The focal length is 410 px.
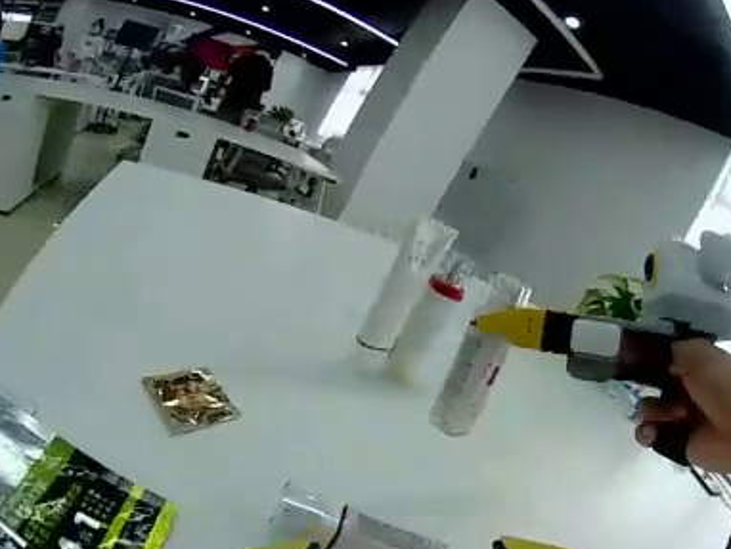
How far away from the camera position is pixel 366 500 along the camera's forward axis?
267 millimetres

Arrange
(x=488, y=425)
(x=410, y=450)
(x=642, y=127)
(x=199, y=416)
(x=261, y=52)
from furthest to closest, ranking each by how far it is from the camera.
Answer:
(x=261, y=52)
(x=642, y=127)
(x=488, y=425)
(x=410, y=450)
(x=199, y=416)

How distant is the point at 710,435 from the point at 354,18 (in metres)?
5.255

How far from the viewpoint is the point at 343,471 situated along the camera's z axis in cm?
28.7

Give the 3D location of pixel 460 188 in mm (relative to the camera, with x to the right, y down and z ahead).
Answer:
(885, -850, 3772)

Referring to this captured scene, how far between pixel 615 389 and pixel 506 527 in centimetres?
81.5

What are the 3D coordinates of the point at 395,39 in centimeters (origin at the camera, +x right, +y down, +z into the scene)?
(28.7, -295.1, 439.7)

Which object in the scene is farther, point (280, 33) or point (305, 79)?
point (305, 79)

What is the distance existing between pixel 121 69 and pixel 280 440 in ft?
18.587

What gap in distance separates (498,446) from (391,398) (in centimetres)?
14.2

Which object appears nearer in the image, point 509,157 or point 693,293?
point 693,293

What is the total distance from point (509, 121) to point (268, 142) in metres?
2.229

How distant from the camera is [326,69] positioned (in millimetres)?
5802

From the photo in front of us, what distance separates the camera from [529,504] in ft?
1.115

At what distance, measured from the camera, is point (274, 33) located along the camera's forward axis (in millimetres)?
5253

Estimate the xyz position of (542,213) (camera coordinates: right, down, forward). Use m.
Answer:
(1.385, -0.536, 2.999)

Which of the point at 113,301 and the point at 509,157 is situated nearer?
the point at 113,301

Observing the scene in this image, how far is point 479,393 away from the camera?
0.917 feet

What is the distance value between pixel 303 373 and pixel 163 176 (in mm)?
682

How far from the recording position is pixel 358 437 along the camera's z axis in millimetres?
336

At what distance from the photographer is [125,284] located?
38.5cm

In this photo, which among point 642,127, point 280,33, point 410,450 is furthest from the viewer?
point 280,33

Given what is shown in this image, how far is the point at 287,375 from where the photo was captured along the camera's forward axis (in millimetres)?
374
